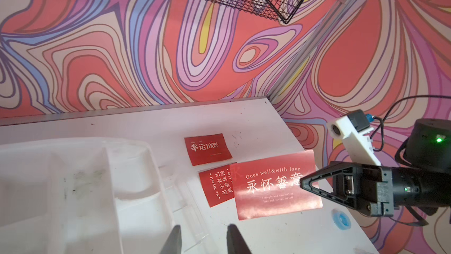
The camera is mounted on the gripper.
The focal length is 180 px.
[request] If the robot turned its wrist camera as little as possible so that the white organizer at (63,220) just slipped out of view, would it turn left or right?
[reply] right
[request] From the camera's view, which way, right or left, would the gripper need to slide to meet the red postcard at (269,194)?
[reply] right
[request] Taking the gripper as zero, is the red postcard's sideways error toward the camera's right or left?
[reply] right
